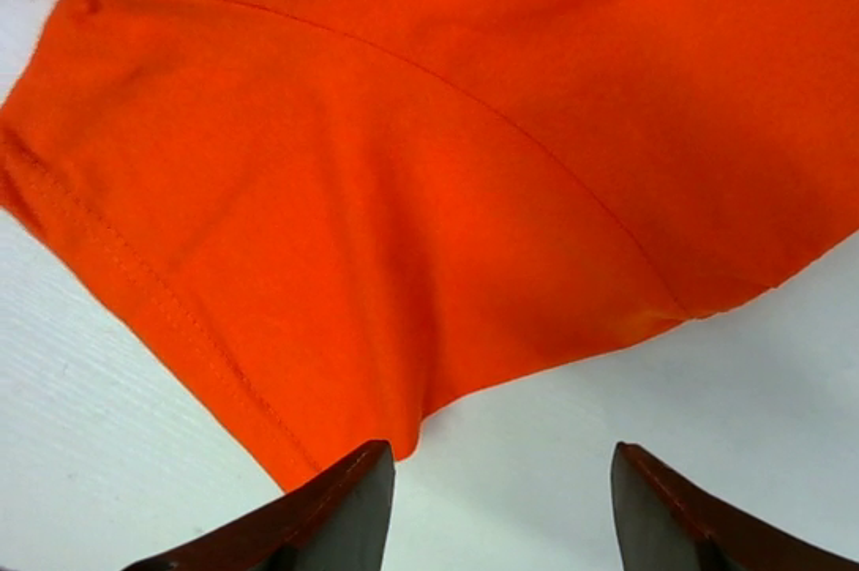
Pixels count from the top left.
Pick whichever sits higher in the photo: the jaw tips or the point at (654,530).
the jaw tips
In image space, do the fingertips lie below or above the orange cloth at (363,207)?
below
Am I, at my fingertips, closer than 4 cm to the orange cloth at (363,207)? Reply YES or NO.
NO
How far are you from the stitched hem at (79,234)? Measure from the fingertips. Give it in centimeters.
15.6
